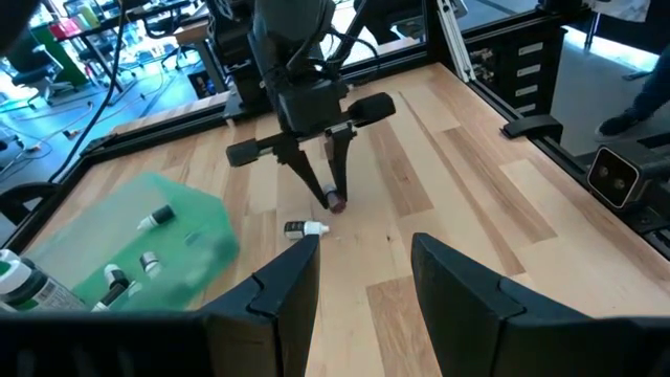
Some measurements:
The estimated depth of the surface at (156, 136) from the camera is 26 inches.
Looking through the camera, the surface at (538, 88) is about 27 inches away.
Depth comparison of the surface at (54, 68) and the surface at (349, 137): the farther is the surface at (54, 68).
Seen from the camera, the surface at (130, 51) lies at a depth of 164 inches.
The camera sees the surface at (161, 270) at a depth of 12 inches.
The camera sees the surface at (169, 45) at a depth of 167 inches.
